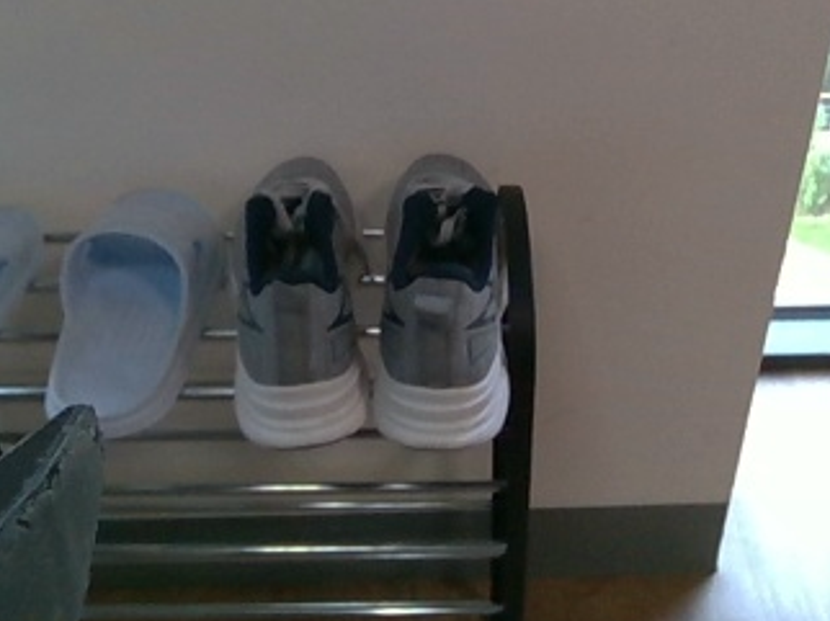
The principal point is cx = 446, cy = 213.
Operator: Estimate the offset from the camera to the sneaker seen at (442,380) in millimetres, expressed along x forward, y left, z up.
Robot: [583, 3, -95]
